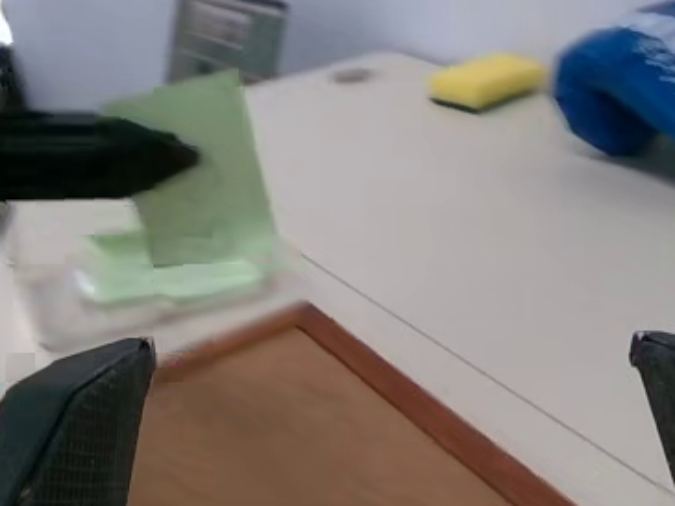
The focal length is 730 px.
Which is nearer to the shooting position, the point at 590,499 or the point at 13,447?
the point at 13,447

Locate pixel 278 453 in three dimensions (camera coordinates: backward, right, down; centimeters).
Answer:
(-31.7, -2.6, 8.9)

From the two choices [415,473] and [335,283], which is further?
[335,283]

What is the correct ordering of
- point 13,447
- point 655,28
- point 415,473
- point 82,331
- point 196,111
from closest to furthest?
point 13,447, point 196,111, point 415,473, point 82,331, point 655,28

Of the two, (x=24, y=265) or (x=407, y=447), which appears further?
(x=24, y=265)

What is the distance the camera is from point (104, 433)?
3.12 inches

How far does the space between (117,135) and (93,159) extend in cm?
1.1

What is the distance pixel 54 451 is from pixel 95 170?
0.18m

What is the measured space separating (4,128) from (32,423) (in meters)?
0.19

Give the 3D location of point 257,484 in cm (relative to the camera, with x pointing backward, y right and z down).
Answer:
(-30.0, -3.4, 9.8)

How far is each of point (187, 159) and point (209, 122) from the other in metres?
0.01

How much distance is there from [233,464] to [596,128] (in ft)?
1.44

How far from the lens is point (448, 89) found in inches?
30.36

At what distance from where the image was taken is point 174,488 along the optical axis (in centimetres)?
30.1

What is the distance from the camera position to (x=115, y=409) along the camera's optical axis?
0.08 m

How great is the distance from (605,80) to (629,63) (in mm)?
22

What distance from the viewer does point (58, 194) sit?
23.6cm

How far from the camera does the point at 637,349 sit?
106 millimetres

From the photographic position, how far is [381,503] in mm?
286

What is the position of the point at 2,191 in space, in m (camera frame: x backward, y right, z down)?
(-0.230, -0.107, -0.020)

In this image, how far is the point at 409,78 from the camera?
871 mm

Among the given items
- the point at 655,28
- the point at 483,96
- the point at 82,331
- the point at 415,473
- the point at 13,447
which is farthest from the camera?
the point at 483,96

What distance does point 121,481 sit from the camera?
3.34 inches
